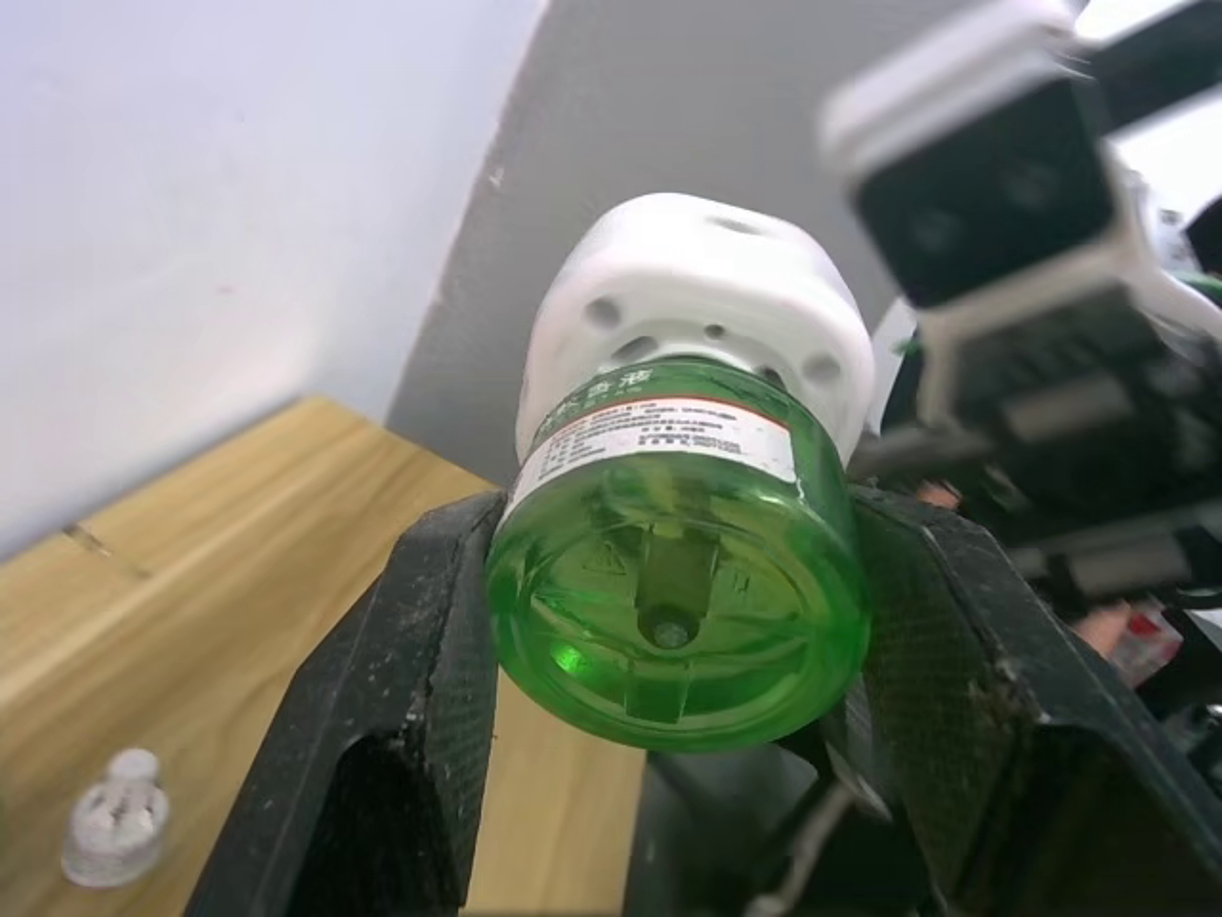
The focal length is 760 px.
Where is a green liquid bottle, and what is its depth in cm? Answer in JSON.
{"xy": [676, 591], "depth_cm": 8.6}
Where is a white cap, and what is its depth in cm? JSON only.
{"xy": [117, 830], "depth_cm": 22.5}
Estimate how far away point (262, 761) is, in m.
0.06
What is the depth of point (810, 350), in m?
0.11
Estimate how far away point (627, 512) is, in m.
0.08
